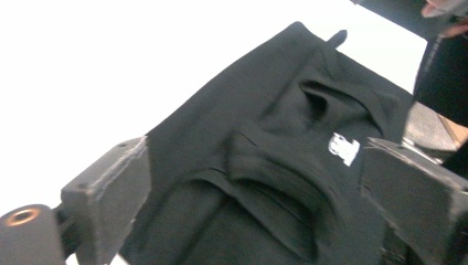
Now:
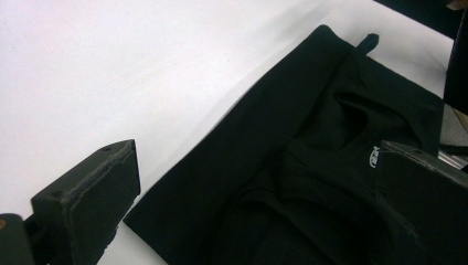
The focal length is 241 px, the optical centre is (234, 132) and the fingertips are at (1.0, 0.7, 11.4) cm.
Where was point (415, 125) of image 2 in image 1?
[376, 113]
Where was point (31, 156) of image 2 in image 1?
out of view
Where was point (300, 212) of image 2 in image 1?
[249, 192]
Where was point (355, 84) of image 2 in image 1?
[322, 74]
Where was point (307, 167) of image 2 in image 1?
[259, 147]
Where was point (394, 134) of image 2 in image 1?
[354, 121]
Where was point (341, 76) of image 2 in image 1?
[308, 67]
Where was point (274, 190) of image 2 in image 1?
[224, 171]
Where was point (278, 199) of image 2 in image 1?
[228, 179]
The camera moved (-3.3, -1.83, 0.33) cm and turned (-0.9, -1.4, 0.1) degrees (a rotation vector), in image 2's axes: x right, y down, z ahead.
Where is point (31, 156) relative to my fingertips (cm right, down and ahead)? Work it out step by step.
In image 1: out of view, so can't triangulate
Depth by eye ≈ 17.7 cm
Right of the camera ≈ -15.1 cm
Down from the camera ≈ 1.7 cm
From the fingertips = (right, down, depth) − fingertips = (-15.1, 1.7, 17.7) − (1.0, 0.7, 11.4) = (-16.1, 1.0, 6.3) cm
Between the fingers? no
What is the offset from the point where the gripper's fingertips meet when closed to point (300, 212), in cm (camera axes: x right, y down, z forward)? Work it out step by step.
In image 1: (249, 192)
Lens distortion: small
Corrected for the turn = (249, 192) rotated by (0.9, 1.4, -0.1) degrees = (255, 188)
Parallax in x = 255 − 300 = -45 px
Pixels from centre = 255 − 234 = 21 px
Depth = (focal length × move right − pixels from centre × move ahead) / parallax = (241 × (-3.3) − 21 × 0.33) / (-45) = (-795.3 − 6.93) / (-45) = -802.23 / (-45) = 17.8 cm
Right of the camera = (x − centre x) × depth / focal length = (300 − 234) × 17.8 / 241 = 4.9 cm
Down from the camera = (y − centre y) × depth / focal length = (212 − 132) × 17.8 / 241 = 5.9 cm
From the fingertips = (right, down, depth) − fingertips = (4.9, 5.9, 17.8) − (1.0, 0.7, 11.4) = (3.9, 5.2, 6.4) cm
Between the fingers? no
